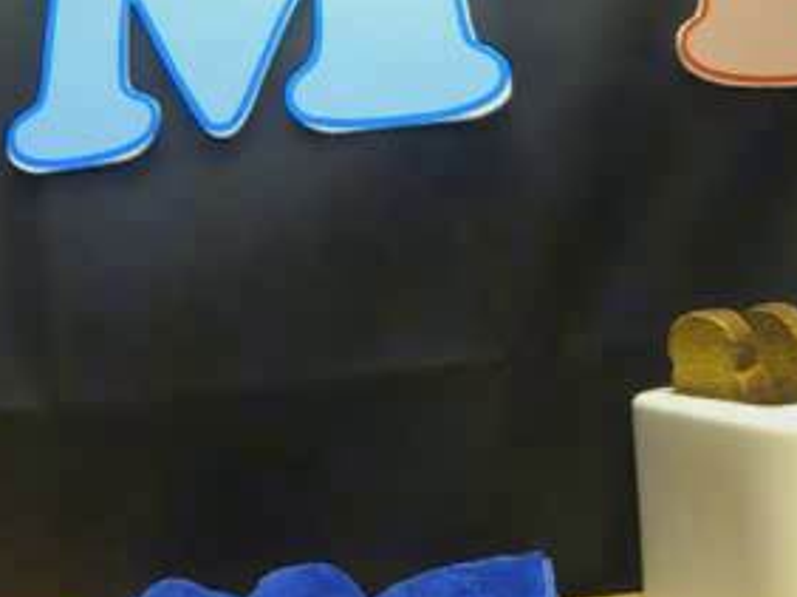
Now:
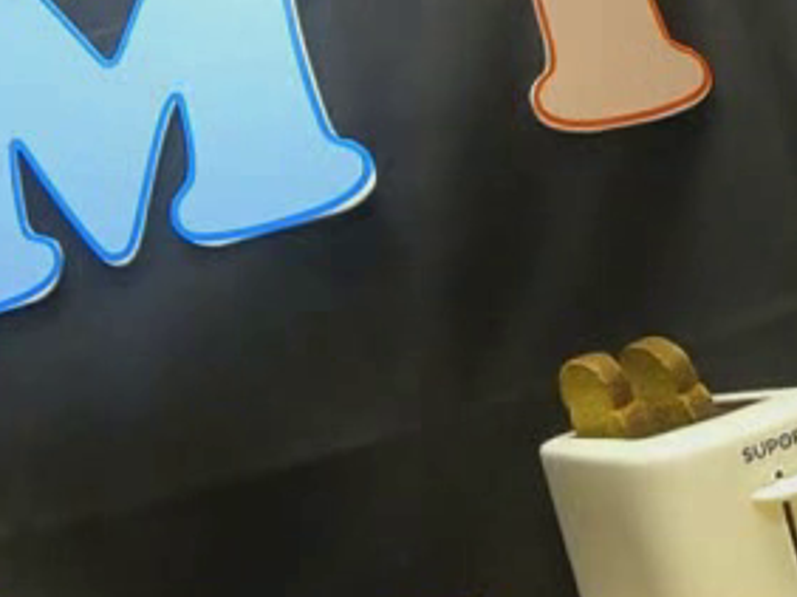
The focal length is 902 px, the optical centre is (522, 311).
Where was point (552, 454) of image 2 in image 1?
[648, 407]
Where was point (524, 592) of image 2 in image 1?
[581, 549]
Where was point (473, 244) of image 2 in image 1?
[590, 179]
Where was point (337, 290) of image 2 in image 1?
[445, 201]
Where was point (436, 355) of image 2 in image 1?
[534, 286]
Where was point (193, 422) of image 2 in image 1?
[265, 318]
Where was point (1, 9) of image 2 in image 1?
out of view
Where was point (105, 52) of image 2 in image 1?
out of view
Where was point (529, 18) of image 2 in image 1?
out of view
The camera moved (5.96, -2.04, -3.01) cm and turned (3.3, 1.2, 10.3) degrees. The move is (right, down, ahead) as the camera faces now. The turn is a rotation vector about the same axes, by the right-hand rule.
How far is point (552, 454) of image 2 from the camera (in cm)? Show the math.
In image 1: (648, 407)
Lens distortion: too large to triangulate
Depth ≈ 58.3 cm
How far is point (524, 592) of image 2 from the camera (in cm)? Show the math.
In image 1: (581, 549)
Lens distortion: too large to triangulate
Depth ≈ 66.3 cm
